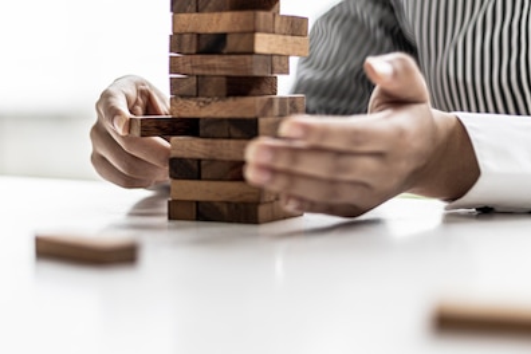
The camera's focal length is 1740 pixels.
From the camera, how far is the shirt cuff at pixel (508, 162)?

Around 1.25 meters

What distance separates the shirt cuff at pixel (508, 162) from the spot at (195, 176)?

Around 0.23 meters

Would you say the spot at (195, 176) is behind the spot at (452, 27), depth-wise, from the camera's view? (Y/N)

N

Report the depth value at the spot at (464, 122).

Around 1.23 meters

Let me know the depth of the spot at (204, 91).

Around 1.19 meters

